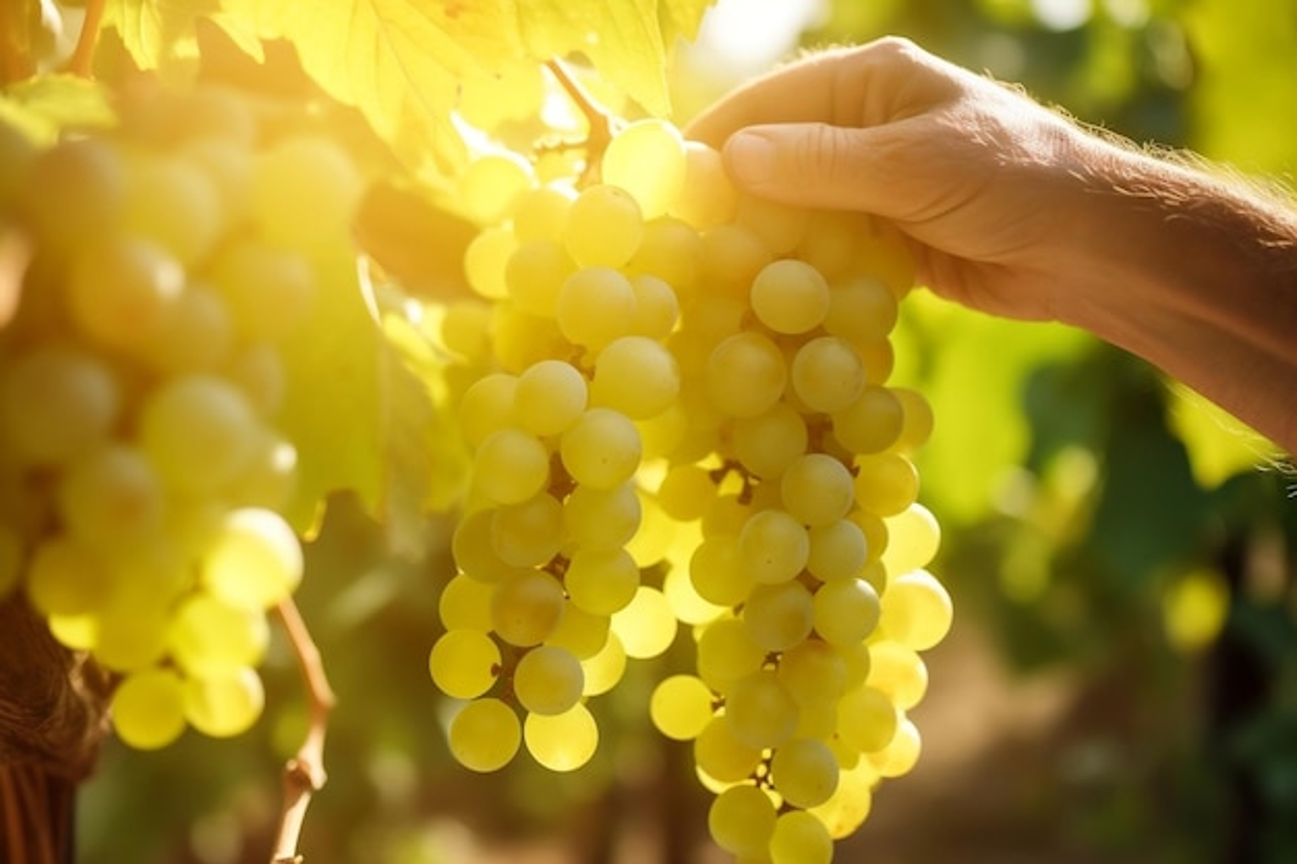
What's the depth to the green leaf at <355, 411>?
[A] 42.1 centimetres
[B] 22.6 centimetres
[A] 42.1 centimetres
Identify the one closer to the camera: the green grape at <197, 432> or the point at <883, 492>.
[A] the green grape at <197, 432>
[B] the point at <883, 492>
[A] the green grape at <197, 432>
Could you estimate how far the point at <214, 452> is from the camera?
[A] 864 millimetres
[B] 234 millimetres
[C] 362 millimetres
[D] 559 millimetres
[C] 362 millimetres
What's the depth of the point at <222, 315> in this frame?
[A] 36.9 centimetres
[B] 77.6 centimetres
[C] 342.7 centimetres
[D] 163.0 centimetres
[A] 36.9 centimetres
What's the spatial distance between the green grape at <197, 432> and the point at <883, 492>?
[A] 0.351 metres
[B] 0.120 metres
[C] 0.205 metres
[C] 0.205 metres
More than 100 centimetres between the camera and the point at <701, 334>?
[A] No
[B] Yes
[A] No
